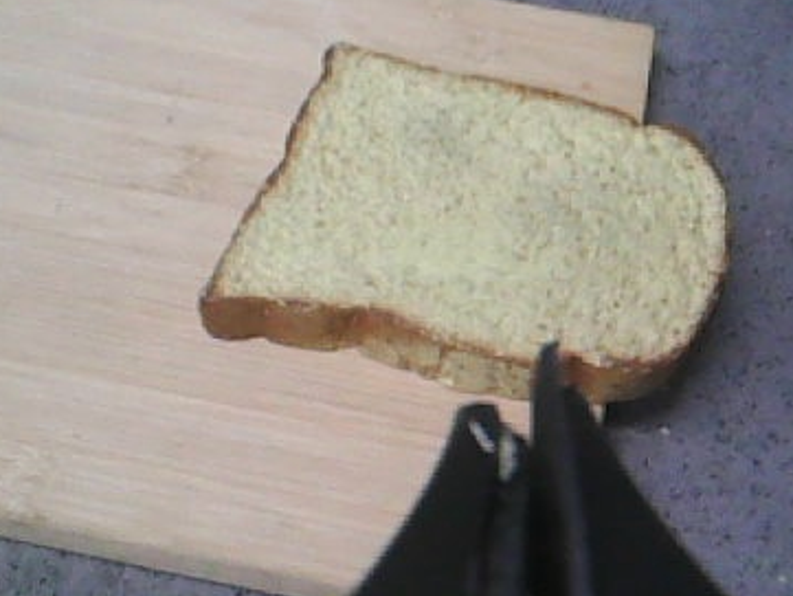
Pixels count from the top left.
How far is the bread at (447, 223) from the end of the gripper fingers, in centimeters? ~21.2 cm
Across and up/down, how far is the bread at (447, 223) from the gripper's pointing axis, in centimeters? 2.2 cm to the left / 5.4 cm down
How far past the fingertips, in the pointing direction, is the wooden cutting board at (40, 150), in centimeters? ~23.5 cm
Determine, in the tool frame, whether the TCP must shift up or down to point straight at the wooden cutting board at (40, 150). Down
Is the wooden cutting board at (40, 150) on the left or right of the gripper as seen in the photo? Left
